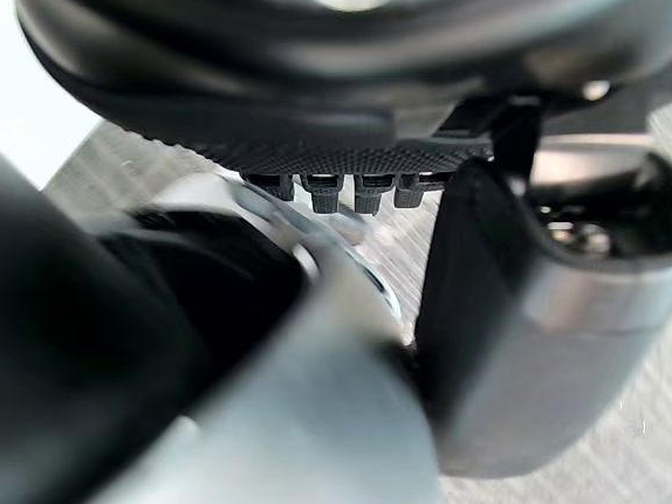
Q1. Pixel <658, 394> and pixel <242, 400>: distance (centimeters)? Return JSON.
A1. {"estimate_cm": 92.5}

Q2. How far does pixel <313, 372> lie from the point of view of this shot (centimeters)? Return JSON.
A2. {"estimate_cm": 6.5}

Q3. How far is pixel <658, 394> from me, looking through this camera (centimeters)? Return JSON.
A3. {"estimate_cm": 65.7}

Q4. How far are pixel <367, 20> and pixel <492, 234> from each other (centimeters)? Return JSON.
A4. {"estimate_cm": 3.1}

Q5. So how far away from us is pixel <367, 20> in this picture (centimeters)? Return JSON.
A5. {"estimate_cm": 3.9}

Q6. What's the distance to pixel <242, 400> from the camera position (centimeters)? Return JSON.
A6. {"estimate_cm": 5.6}

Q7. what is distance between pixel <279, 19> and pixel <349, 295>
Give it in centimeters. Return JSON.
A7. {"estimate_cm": 6.6}

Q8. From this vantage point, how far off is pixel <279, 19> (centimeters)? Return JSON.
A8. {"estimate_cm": 4.0}

